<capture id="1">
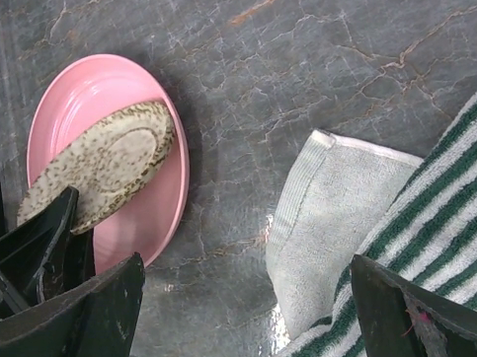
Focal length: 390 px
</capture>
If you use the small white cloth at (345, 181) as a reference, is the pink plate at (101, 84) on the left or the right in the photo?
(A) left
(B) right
(A) left
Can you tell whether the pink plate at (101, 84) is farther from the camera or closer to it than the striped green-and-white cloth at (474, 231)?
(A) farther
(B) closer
(A) farther
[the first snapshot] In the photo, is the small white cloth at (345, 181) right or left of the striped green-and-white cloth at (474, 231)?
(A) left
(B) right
(A) left
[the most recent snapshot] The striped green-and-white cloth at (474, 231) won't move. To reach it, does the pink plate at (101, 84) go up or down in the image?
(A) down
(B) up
(A) down
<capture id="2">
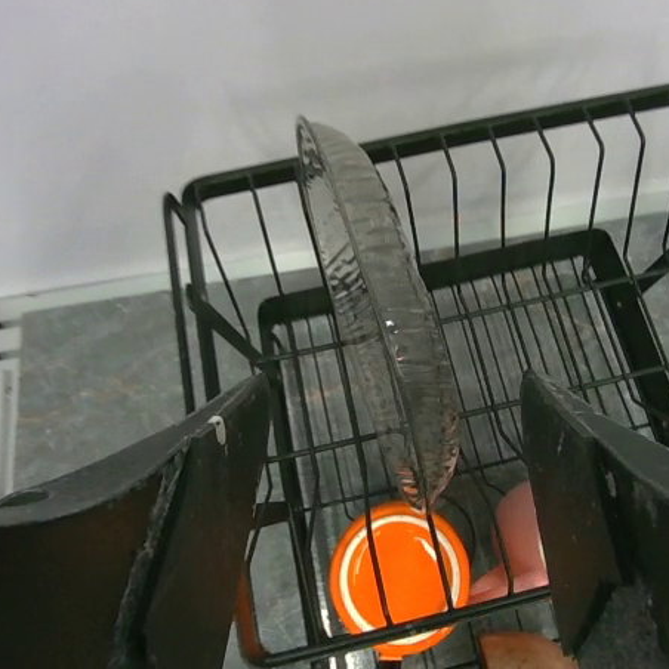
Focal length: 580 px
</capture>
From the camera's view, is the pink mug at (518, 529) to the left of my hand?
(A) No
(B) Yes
(A) No
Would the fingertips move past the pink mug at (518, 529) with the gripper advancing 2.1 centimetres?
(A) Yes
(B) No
(B) No
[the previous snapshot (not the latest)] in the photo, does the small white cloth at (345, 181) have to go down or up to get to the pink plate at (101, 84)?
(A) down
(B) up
(B) up
